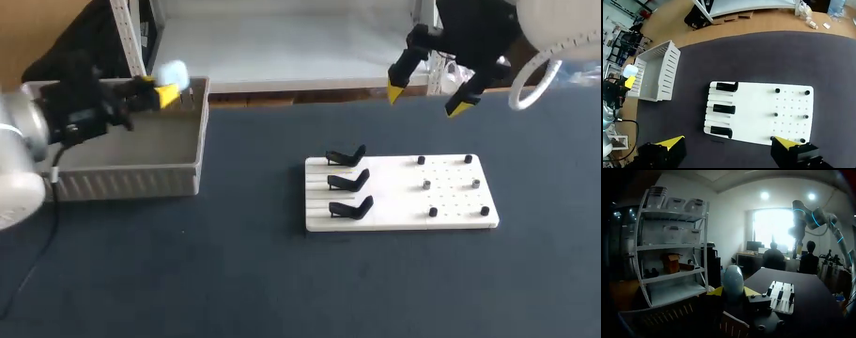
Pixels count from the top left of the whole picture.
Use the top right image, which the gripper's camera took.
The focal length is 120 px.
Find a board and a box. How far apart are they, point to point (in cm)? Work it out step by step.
Board: at (756, 118), depth ≈ 30.1 cm
Box: at (660, 73), depth ≈ 35.9 cm
Difference in the image plane ≈ 34.0 cm
Depth difference = 35.9 − 30.1 = 5.8 cm
Straight-line distance = √(difference in the image plane² + depth difference²) = √(34.0² + 5.8²) = 34.5 cm
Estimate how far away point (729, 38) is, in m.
0.384
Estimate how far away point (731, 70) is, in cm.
35.7
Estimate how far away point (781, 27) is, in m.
1.080
